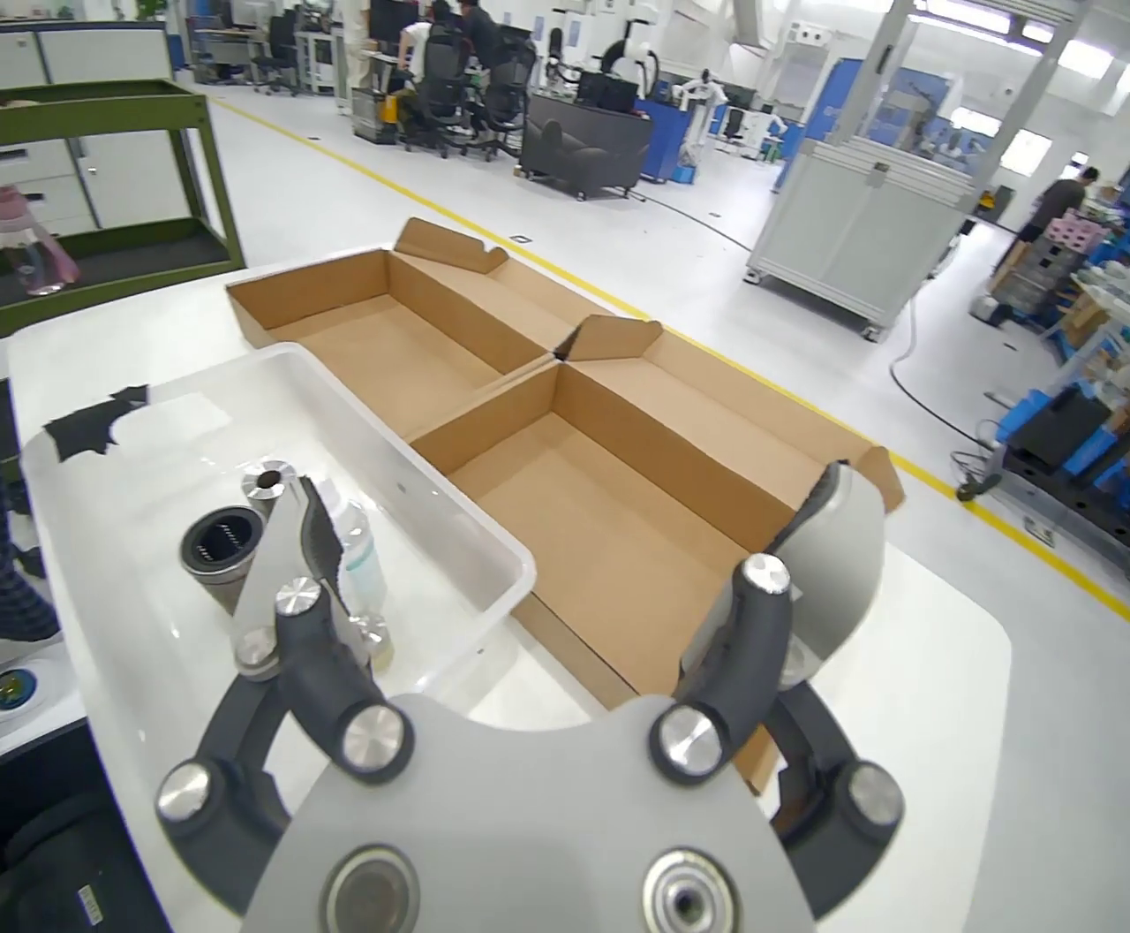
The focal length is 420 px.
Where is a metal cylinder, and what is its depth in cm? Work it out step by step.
Position in the image: (217, 549)
Edges: (203, 587), (233, 506)
Apparent span = sqrt((233 - 203)**2 + (587 - 506)**2) = 86 px
Real span ~ 5.3 cm
Distance = focal length * real span / apparent span = 420 * 5.3 / 86 = 25.9 cm
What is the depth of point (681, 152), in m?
3.65
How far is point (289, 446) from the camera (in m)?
0.40
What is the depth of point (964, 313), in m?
2.81
